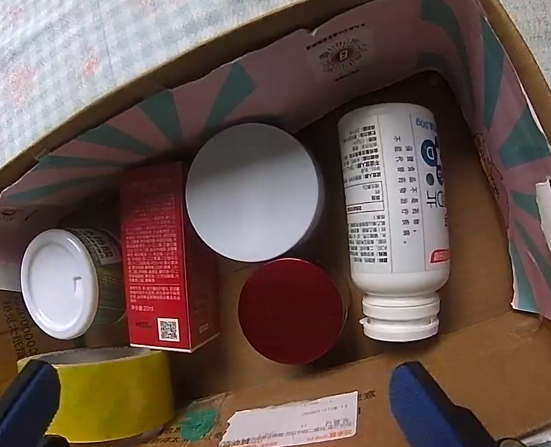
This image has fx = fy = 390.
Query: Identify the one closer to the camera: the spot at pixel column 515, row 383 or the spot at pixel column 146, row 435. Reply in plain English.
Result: The spot at pixel column 515, row 383, I think.
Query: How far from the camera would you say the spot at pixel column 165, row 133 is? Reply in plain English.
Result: 0.181 m or so.
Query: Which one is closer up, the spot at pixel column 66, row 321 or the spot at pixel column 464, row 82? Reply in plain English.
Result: The spot at pixel column 464, row 82 is closer to the camera.
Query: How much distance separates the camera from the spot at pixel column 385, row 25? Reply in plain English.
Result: Close to 0.139 m.
